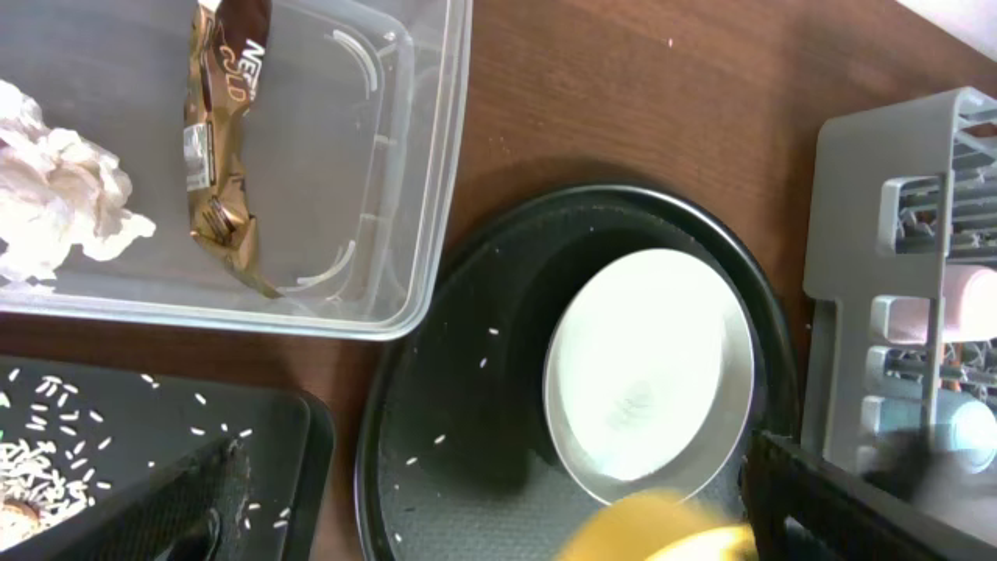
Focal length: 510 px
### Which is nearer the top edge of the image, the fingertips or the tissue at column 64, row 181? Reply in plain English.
The tissue at column 64, row 181 is nearer the top of the image than the fingertips.

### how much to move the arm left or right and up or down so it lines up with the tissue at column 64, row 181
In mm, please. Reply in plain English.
Translate 181 mm to the left and 18 mm up.

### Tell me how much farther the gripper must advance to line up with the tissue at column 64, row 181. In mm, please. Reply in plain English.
Roughly 134 mm ahead of the tips.

